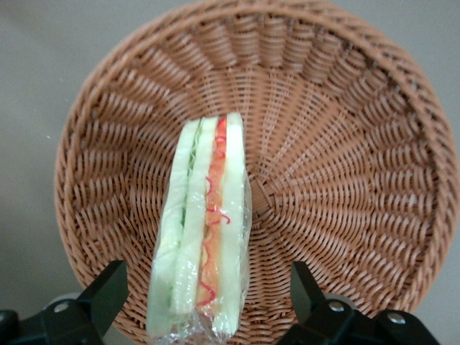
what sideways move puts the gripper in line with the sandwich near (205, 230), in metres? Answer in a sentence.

The side-to-side move that centers the gripper on the sandwich near (205, 230) is 0.004 meters left.

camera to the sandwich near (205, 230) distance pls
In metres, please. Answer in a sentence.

The distance between the lens and the sandwich near (205, 230) is 0.164 meters.

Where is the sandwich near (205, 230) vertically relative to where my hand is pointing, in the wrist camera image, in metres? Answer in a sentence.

In the end effector's frame, the sandwich near (205, 230)'s up/down displacement from the approach line is 0.020 meters up.

